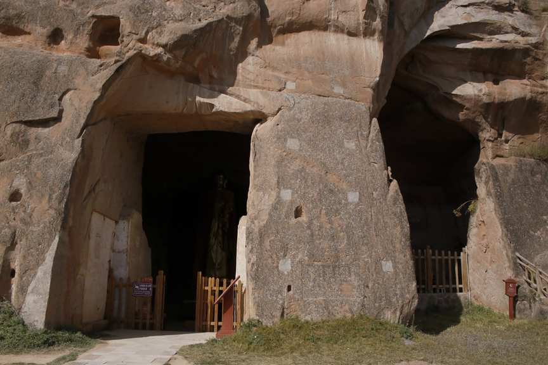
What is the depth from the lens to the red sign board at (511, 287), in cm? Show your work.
Edges: (510, 278), (510, 297)
Actual size parallel to the image plane ~ 35.1 cm
Size in pixels = 297 - 278 = 19 px
Focal length ~ 520 px
Distance from the camera = focal length * actual size / size in pixels = 520 * 35.1 / 19 = 960.6 cm
